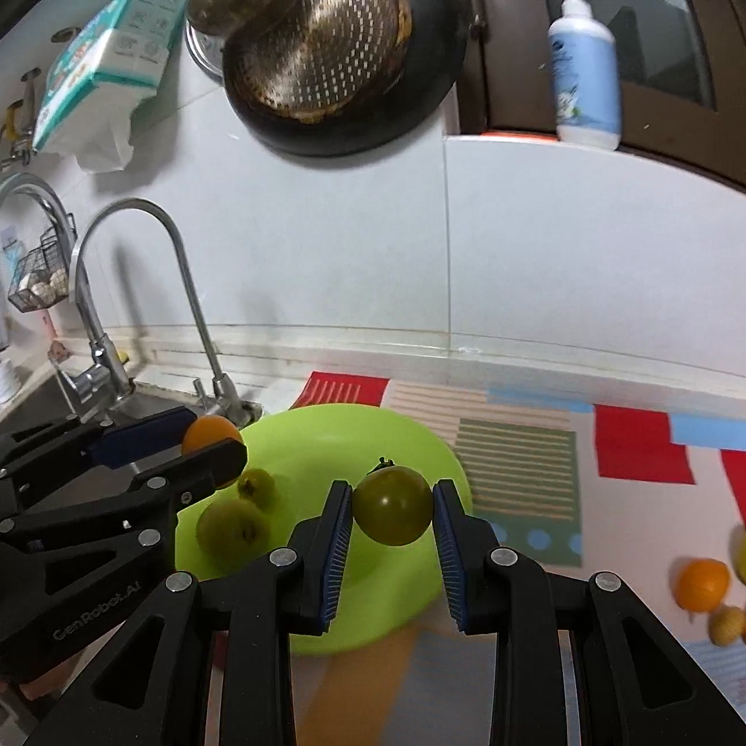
**After rotating the photo 90 degrees counterclockwise, is the dark green tomato at x=391, y=503 higher or lower than the yellow-green fruit at x=232, y=529?**
Higher

**In standard pixel coordinates, does the yellow-green fruit at x=232, y=529 have a smaller x-coordinate than the dark green tomato at x=391, y=503?**
Yes

**Would the dark green fruit at x=254, y=485 survive a crop that discards the right half of the image?**
Yes

**Is the sign of range_to(the yellow-green fruit at x=232, y=529) minus range_to(the dark green tomato at x=391, y=503) positive or negative?**
Positive

